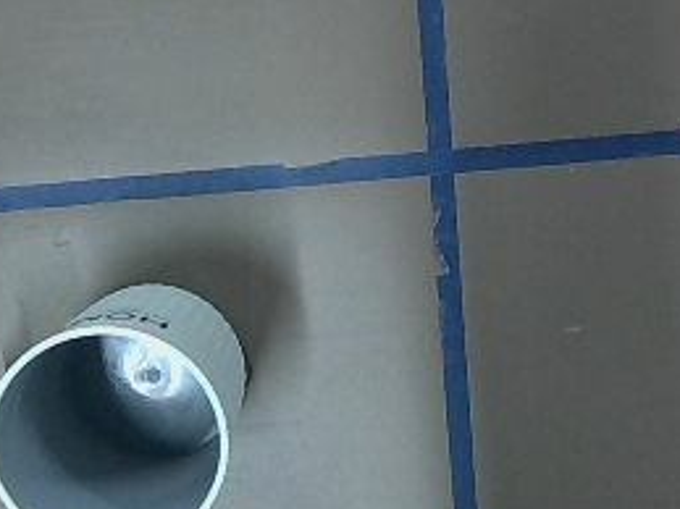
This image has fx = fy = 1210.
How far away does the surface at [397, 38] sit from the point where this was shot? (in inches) Roughly 18.9 inches.
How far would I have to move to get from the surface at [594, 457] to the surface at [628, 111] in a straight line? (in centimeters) Roughly 14.5 centimeters.
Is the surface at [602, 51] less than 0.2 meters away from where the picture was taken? No.
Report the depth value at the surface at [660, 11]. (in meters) Roughly 0.476 meters.
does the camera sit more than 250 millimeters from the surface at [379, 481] Yes.
